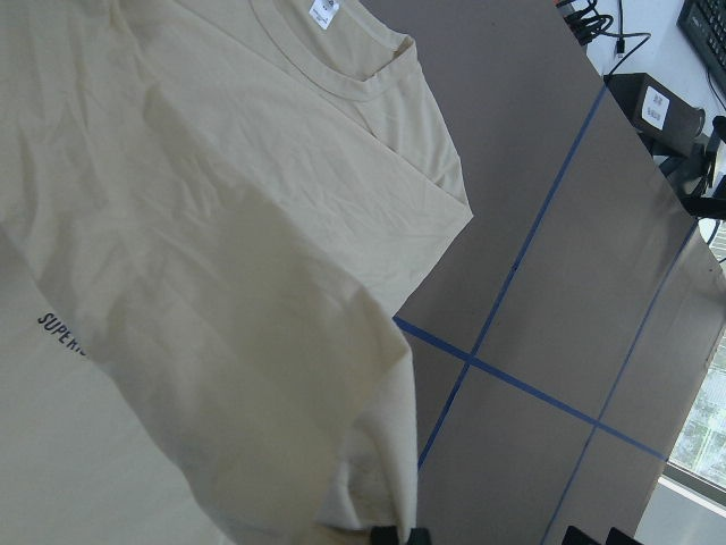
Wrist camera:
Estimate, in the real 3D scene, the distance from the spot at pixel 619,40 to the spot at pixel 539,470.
27.5 inches
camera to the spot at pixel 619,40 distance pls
33.2 inches
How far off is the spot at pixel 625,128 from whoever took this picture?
29.4 inches
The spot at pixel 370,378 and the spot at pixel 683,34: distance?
42.9 inches
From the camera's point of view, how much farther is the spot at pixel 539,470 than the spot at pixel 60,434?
17.7 inches
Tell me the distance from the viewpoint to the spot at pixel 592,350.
33.3 inches
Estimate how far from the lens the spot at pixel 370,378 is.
7.5 inches
